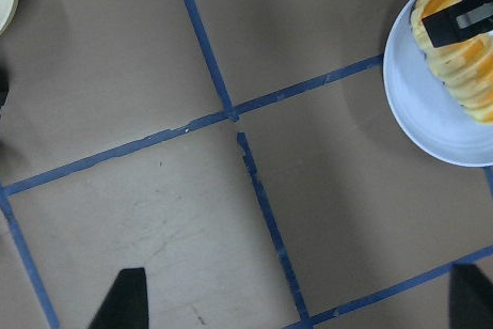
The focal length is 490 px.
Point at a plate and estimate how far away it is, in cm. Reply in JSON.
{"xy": [427, 111], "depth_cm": 51.9}
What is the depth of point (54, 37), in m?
0.481
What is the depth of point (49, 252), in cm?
49.5
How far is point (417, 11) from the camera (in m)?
0.479
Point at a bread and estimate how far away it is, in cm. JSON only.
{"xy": [474, 68], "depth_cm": 47.4}
